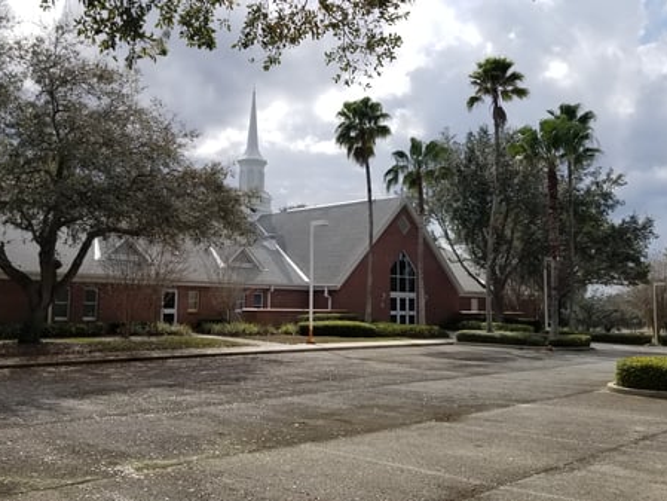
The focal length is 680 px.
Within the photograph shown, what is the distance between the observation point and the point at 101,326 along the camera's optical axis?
2856cm

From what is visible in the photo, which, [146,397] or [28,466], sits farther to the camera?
[146,397]

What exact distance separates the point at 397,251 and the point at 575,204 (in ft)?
40.6

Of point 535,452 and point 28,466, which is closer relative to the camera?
point 28,466

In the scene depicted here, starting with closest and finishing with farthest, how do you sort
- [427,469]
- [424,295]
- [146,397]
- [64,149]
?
[427,469], [146,397], [64,149], [424,295]

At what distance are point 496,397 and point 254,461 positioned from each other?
7.77m

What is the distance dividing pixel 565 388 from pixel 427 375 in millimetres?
3523

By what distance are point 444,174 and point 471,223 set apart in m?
6.31

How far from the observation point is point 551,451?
8764 millimetres

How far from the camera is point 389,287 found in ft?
141

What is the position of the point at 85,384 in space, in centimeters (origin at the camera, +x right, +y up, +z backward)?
(-534, -288, -1446)

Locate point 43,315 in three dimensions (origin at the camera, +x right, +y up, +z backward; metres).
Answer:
(-9.97, -2.25, -23.06)

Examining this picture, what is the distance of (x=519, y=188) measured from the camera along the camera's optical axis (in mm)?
42825

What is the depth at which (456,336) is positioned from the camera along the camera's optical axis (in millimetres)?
34512

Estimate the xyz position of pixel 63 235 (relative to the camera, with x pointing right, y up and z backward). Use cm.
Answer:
(-1239, 68, -3075)

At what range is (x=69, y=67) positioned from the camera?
66.9 ft

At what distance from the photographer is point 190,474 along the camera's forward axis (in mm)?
6923

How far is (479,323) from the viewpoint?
42.9m

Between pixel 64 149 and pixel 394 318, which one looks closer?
pixel 64 149

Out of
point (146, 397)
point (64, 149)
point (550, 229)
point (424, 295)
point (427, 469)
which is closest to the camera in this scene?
point (427, 469)

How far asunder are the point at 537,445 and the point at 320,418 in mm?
3336

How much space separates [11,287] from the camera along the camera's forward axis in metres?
28.2

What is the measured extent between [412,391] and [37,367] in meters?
9.96
